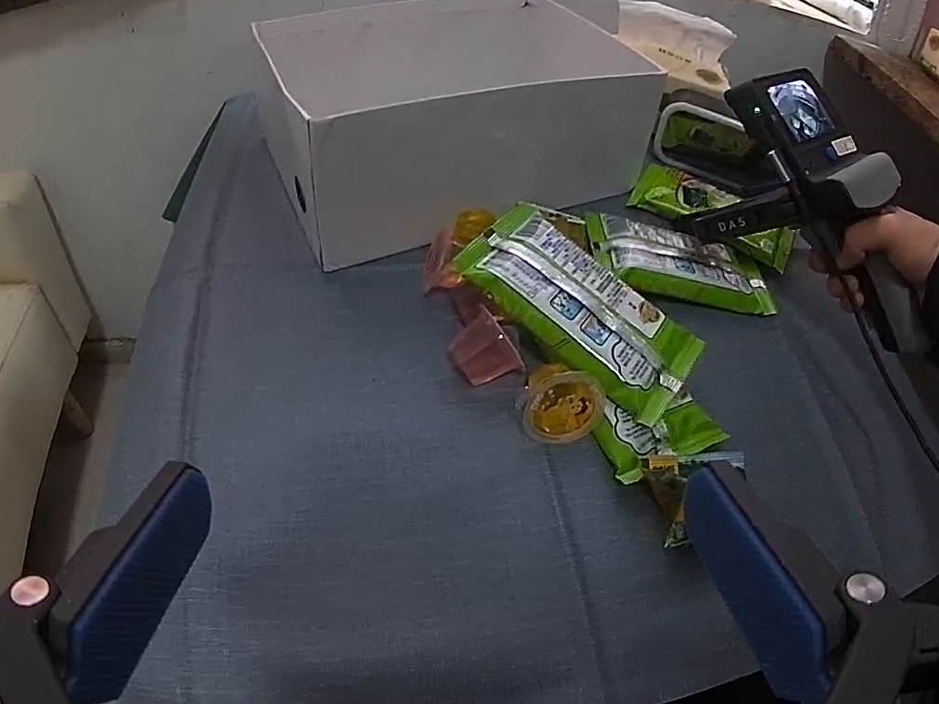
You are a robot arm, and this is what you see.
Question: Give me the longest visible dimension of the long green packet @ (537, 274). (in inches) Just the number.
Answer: 6

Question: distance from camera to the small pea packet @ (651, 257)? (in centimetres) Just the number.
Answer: 39

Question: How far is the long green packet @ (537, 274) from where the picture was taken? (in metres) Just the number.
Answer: 0.33

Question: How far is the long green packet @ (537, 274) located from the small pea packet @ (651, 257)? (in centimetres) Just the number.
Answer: 11

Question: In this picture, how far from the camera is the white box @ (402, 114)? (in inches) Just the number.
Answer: 13

